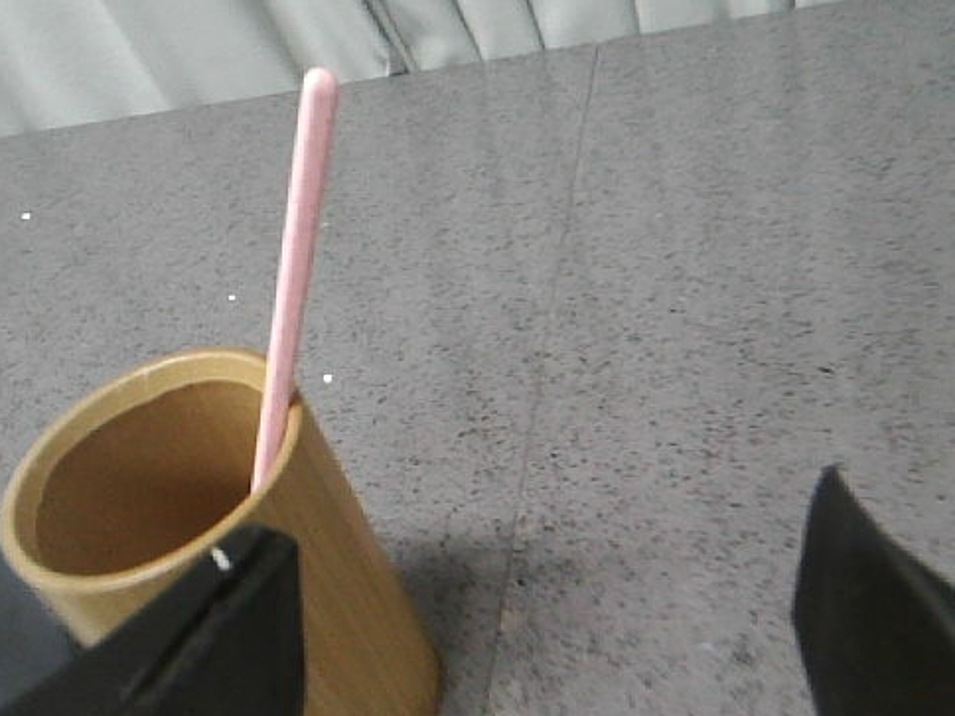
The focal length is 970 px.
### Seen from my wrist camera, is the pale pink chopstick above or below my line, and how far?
3.9cm up.

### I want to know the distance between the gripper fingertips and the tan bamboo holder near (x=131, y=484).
21.2cm.

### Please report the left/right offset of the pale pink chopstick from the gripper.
4.9cm left.

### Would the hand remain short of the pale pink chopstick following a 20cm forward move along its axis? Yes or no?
No.

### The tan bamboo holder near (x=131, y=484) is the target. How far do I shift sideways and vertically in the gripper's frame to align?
12.1cm left; 7.6cm down.

